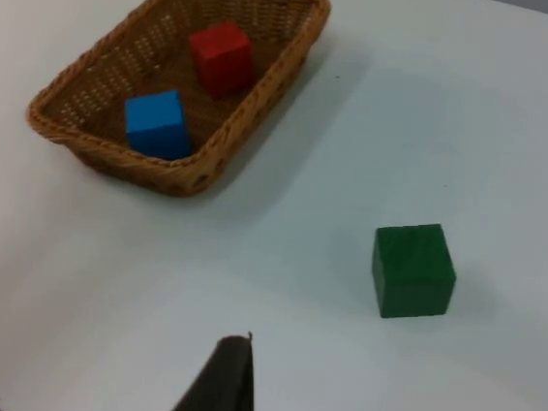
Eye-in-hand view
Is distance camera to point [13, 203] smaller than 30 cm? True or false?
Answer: False.
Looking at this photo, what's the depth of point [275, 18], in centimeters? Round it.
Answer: The depth is 66 cm.
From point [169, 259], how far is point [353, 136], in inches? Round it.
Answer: Just about 8 in.
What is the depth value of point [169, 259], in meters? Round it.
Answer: It's roughly 0.49 m from the lens.
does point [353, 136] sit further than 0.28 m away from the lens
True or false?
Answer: True.
